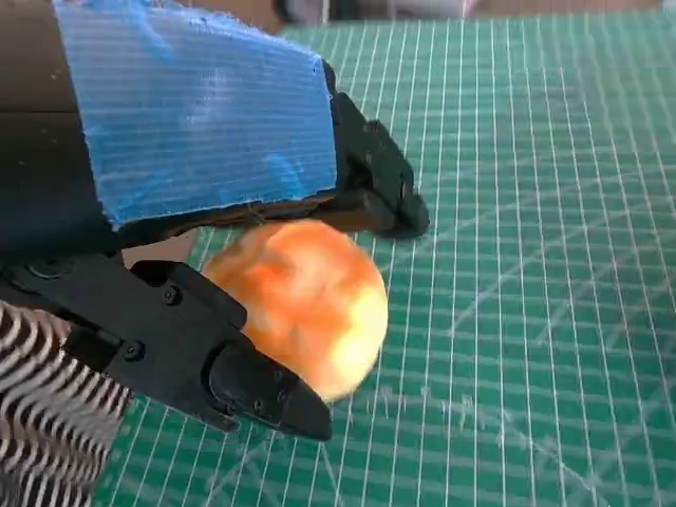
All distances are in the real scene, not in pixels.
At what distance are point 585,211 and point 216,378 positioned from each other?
185mm

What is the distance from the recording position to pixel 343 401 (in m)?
0.17

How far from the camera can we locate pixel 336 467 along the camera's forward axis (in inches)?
6.16

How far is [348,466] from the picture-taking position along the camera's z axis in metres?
0.16

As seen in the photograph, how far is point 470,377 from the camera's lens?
165 mm

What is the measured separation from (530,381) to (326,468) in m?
0.09

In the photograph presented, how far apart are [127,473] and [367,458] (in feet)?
0.32

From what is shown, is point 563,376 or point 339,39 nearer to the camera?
point 563,376

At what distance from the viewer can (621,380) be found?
6.14 inches

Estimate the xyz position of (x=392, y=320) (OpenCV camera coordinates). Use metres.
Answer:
(0.025, 0.028, 0.183)

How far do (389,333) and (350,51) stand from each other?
210 mm

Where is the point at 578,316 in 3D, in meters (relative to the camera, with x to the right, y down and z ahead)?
(0.100, 0.025, 0.171)

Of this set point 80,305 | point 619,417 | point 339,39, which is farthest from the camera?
point 339,39

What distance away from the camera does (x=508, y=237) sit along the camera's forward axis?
0.20 m

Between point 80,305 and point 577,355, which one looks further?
point 577,355

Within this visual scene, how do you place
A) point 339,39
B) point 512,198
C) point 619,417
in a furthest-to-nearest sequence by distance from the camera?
point 339,39 → point 512,198 → point 619,417

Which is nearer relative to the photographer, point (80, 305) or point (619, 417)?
point (80, 305)

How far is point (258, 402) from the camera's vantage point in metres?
0.10

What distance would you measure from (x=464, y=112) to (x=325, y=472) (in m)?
0.20

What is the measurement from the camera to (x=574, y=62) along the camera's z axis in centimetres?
24.9

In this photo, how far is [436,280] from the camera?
0.621ft

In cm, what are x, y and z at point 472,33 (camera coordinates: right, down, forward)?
(9.3, -15.2, 28.0)

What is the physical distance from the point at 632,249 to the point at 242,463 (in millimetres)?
189
